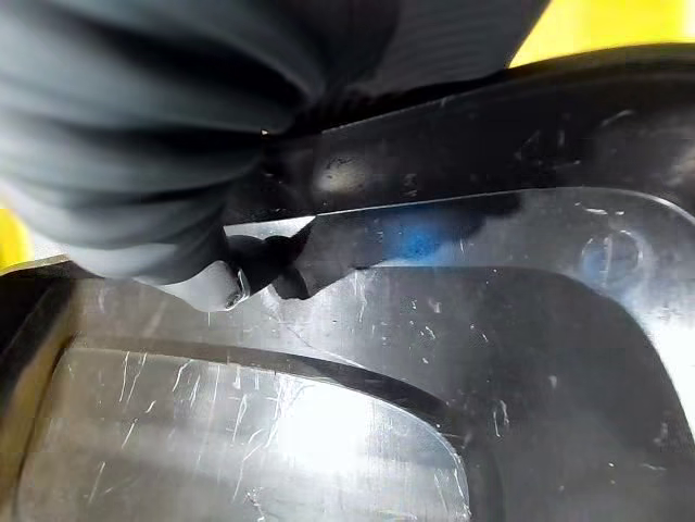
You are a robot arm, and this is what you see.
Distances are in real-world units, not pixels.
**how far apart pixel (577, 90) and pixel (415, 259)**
I'd say 0.061m.

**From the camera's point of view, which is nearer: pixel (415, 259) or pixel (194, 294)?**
Pixel (194, 294) is closer.

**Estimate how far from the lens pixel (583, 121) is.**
Roughly 0.088m from the viewpoint.

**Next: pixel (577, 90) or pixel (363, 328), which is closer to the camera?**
Pixel (577, 90), I think.

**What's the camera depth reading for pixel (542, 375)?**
Estimated at 0.108m.

